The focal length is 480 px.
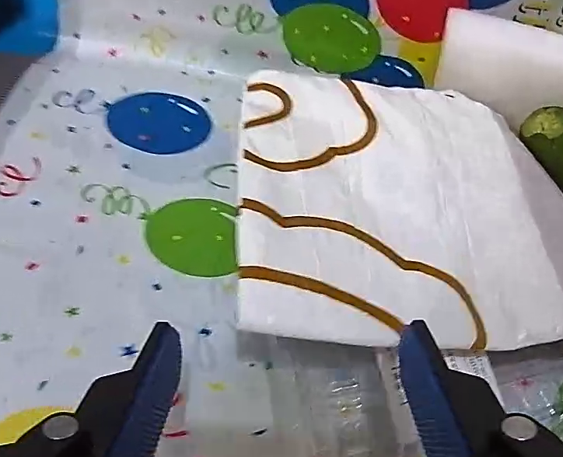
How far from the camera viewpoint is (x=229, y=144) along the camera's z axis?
0.211 m

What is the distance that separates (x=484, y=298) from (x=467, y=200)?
1.58 inches

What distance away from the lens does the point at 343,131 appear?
179 mm

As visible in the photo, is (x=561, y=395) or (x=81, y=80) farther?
(x=81, y=80)

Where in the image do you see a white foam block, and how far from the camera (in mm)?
(535, 66), 191 mm

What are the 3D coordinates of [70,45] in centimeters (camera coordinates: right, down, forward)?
(-12.0, -10.3, 23.9)

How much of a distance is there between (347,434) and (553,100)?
6.85 inches

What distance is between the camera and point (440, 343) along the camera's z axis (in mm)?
133

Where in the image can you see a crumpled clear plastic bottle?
[356, 431]

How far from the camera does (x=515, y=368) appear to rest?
155mm

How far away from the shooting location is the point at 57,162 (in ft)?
0.612

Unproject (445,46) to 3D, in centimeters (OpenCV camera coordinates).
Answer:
(7.7, -8.5, 20.2)

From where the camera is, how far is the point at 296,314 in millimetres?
128

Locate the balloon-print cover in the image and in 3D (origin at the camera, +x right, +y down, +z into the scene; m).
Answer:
(53, 229), at (-0.086, 0.001, 0.167)

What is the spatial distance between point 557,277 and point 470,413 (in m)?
0.096

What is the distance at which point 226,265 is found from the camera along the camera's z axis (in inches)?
6.79

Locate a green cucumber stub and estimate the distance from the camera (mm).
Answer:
[558, 148], 190 mm

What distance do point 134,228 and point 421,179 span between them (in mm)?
109

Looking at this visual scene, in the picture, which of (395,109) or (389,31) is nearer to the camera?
(395,109)

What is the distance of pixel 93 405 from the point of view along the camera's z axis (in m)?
0.081

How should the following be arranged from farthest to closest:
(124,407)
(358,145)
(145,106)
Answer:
(145,106) > (358,145) > (124,407)
